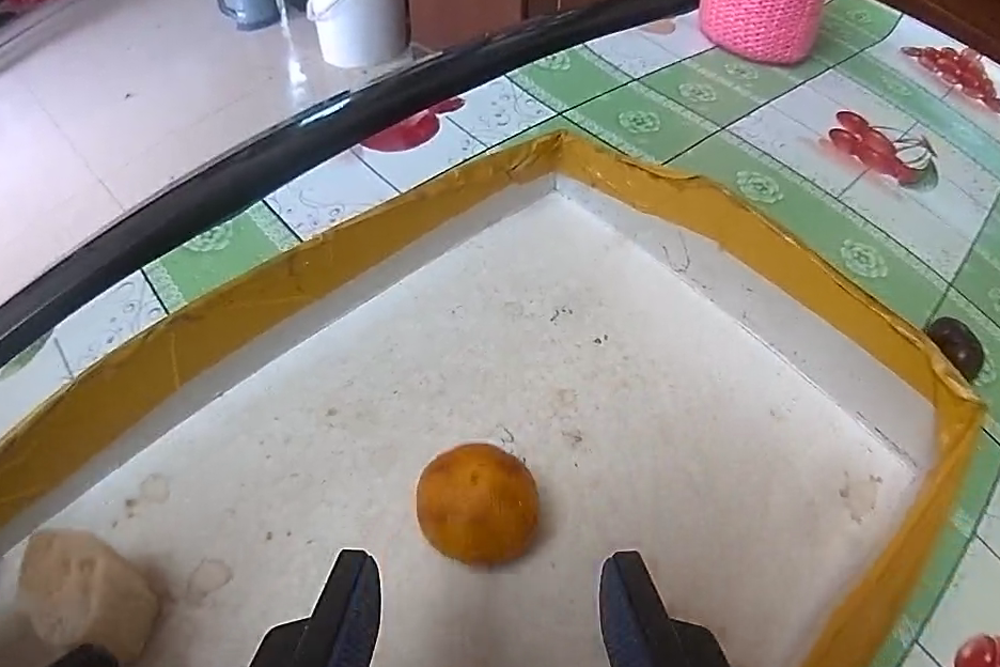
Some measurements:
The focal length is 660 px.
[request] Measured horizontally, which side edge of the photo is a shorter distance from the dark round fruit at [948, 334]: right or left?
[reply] right
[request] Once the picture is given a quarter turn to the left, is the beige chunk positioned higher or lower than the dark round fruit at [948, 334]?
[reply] lower
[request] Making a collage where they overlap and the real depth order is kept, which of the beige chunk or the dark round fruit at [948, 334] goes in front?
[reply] the beige chunk
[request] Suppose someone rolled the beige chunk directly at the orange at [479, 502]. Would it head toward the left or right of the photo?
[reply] right
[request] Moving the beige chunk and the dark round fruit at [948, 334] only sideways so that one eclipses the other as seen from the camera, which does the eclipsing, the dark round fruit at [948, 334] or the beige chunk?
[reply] the beige chunk
